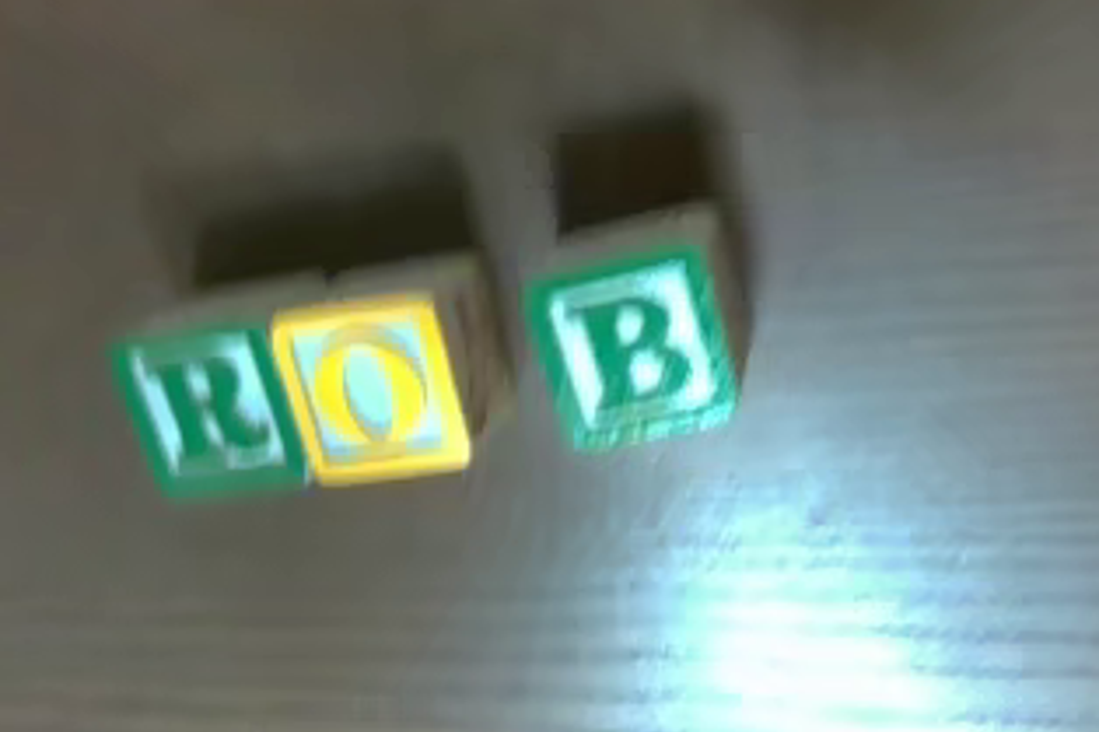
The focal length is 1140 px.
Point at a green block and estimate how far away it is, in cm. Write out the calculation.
Pixel: (201, 383)
Edge pixels: (185, 335), (234, 493)
Span in pixels = √((234 - 185)² + (493 - 335)²) = 165 px
Actual span ≈ 2.8 cm
Depth = focal length × actual span / span in pixels = 1140 × 2.8 / 165 = 19.3 cm
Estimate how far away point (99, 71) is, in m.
0.201
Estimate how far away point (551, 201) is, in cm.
20.3
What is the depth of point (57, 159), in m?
0.209
